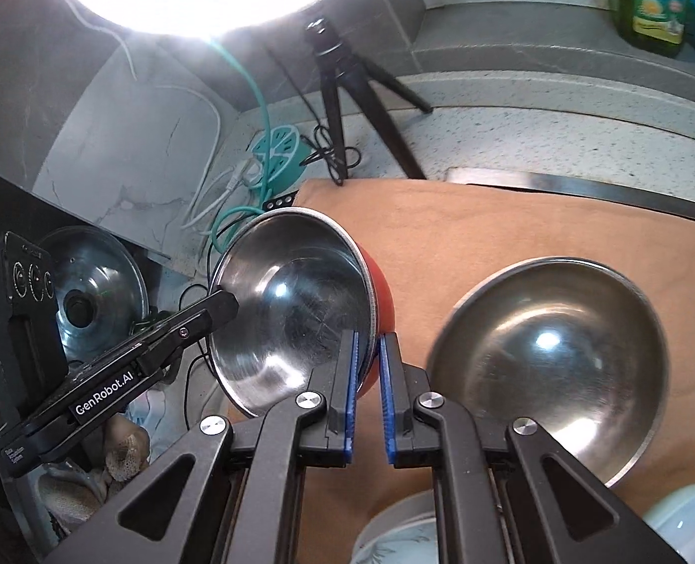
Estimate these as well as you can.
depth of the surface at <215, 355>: 16.3cm
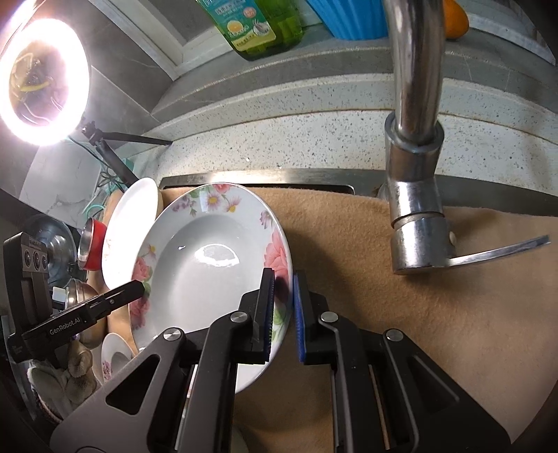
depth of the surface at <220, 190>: 17.3cm
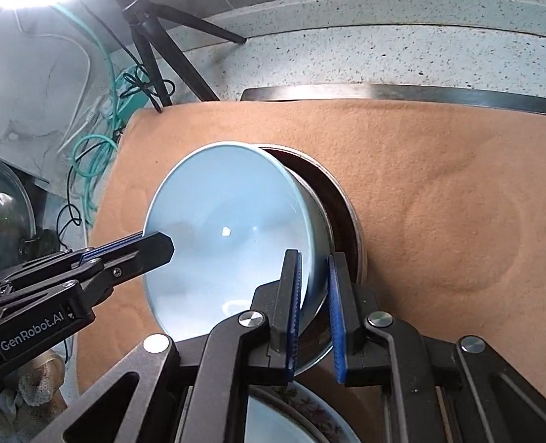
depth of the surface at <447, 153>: 19.5cm
